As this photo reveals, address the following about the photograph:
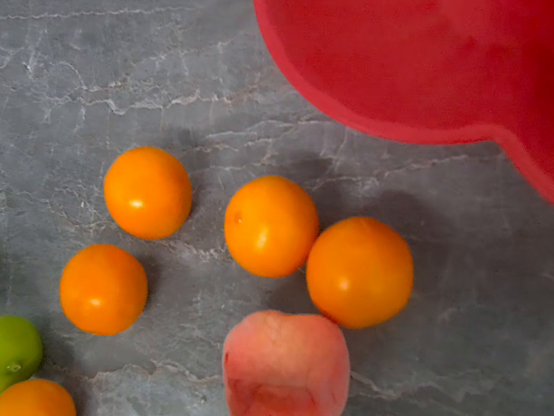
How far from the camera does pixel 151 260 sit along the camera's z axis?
16.8cm

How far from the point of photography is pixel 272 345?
0.11 metres

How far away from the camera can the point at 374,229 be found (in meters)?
0.12

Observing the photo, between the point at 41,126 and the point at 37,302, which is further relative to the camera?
the point at 41,126

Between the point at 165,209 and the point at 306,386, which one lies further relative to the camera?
the point at 165,209

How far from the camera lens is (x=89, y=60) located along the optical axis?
0.658ft

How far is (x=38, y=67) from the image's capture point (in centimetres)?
21.0

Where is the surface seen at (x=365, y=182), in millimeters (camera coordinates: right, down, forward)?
(32, -8, 147)

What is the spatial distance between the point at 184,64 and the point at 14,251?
11.8 cm

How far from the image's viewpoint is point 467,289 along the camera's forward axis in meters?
0.13

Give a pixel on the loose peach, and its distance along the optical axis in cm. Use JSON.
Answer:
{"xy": [286, 380], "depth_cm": 10.4}

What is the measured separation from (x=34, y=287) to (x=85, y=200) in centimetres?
4.6

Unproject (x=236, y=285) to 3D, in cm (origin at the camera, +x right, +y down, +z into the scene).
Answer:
(-1.6, 2.9, 15.4)

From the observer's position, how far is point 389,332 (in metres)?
0.13

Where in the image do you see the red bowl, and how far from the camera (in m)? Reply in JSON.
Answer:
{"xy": [423, 35], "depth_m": 0.139}

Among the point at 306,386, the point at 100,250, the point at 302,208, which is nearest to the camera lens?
the point at 306,386

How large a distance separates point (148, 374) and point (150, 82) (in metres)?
0.12

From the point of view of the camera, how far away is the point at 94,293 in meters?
0.14

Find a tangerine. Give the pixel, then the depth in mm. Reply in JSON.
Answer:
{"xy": [358, 274], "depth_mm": 114}

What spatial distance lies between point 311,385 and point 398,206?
0.07m
